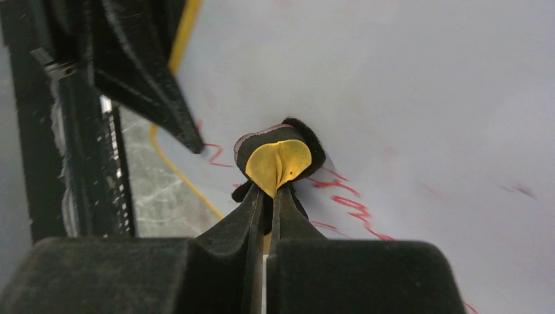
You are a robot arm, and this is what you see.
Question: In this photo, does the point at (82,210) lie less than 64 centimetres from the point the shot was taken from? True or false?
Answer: True.

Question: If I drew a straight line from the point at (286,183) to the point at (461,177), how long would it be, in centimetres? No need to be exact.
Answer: About 7 centimetres.

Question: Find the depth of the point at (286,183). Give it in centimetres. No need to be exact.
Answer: About 14 centimetres.

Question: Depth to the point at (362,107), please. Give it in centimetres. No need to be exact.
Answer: About 12 centimetres.

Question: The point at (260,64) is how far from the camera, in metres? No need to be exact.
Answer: About 0.13 metres.

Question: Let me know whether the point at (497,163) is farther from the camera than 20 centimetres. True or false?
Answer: False.

